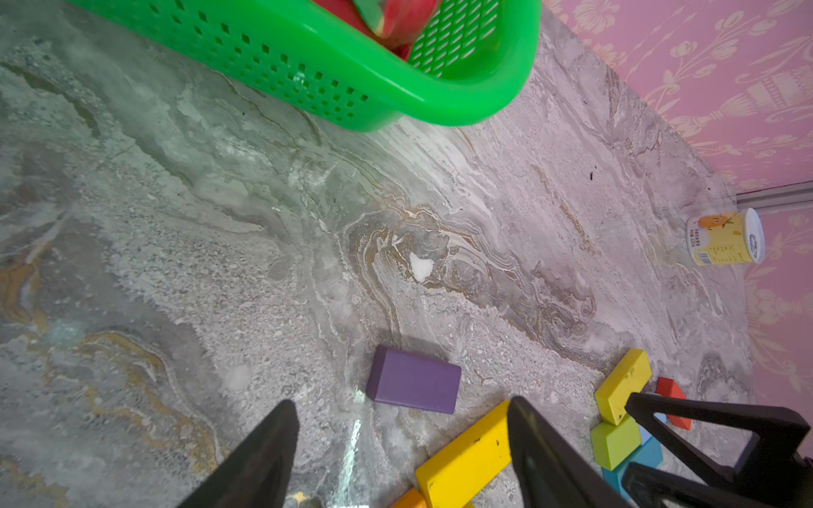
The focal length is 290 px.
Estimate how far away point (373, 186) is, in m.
0.196
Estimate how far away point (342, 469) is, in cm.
16.7
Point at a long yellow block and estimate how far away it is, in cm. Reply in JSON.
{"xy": [466, 462], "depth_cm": 19.1}
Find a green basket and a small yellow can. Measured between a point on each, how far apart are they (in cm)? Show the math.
Green basket: pixel (439, 104), depth: about 10.6 cm
Small yellow can: pixel (725, 238), depth: about 40.6 cm
Offset in the image plane: about 44.8 cm
Depth offset = 40.6 - 10.6 = 30.0 cm
Total distance = sqrt(offset in the image plane^2 + depth offset^2) = sqrt(44.8^2 + 30.0^2) = 53.9 cm
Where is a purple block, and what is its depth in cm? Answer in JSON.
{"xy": [413, 379], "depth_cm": 17.9}
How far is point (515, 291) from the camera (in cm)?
25.0
